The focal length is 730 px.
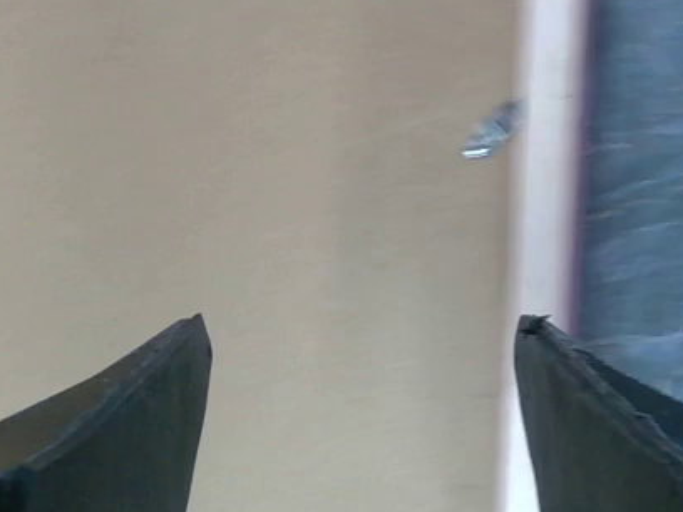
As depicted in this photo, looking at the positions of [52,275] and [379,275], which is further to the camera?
[52,275]

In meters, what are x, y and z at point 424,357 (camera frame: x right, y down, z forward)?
(0.028, 0.034, 0.246)

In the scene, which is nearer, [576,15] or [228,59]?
[576,15]

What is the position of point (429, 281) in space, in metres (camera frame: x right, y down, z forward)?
(0.030, 0.009, 0.245)

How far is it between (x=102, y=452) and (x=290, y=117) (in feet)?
0.638

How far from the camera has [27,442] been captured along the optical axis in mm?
85

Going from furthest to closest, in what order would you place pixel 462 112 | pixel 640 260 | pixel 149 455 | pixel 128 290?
pixel 128 290
pixel 462 112
pixel 640 260
pixel 149 455

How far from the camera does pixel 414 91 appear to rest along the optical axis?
0.246m

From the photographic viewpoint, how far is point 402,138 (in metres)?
0.248

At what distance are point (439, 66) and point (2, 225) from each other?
0.708ft

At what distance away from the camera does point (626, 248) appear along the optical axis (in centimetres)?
21.7

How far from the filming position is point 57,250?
0.323m

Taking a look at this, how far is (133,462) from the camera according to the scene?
0.101 m

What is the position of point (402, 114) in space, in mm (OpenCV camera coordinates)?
(21, -49, 248)

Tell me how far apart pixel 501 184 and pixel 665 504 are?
6.62 inches

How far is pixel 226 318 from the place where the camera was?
0.283 m

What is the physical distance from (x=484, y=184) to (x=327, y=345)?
0.264ft

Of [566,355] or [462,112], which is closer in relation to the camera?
[566,355]

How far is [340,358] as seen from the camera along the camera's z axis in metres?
0.260

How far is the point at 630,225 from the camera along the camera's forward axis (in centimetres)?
21.7

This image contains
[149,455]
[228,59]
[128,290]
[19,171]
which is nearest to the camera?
[149,455]

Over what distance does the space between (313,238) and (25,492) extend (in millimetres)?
198
